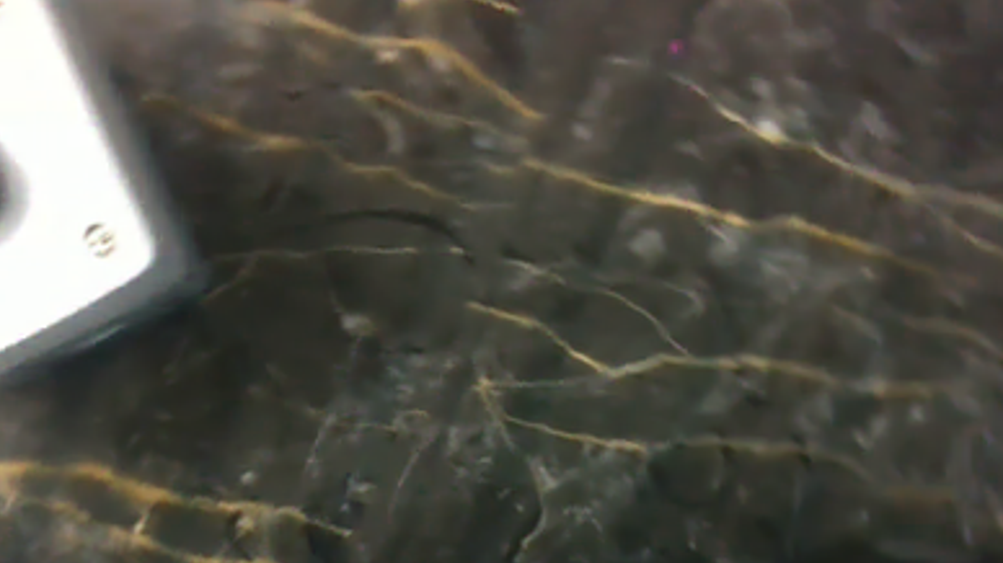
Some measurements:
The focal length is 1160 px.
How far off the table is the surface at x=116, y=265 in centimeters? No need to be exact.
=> 7 cm
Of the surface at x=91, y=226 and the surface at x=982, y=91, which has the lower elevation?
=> the surface at x=982, y=91
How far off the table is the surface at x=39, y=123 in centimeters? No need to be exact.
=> 7 cm
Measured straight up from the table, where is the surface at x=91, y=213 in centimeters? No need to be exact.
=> 7 cm
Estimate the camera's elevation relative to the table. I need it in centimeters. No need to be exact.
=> 32 cm
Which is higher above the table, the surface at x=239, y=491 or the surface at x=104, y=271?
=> the surface at x=104, y=271
